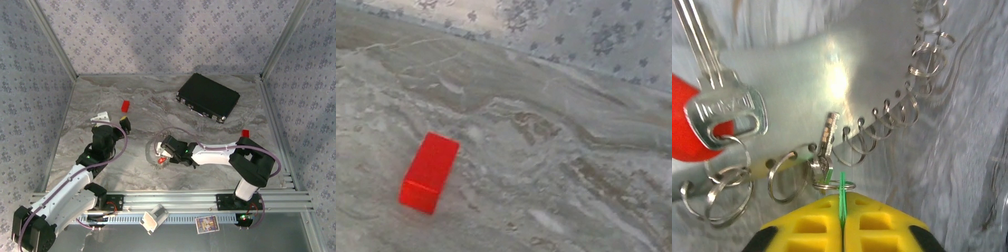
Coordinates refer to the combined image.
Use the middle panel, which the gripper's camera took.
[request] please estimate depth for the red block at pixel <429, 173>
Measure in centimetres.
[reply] 33.3
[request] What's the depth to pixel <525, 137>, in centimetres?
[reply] 44.4
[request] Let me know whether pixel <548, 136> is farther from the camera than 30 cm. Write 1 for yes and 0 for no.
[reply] 1
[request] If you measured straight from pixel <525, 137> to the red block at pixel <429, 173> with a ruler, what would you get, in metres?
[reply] 0.138
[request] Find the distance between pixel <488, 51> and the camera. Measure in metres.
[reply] 0.541
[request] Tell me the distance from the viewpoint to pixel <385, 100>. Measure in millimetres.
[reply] 422
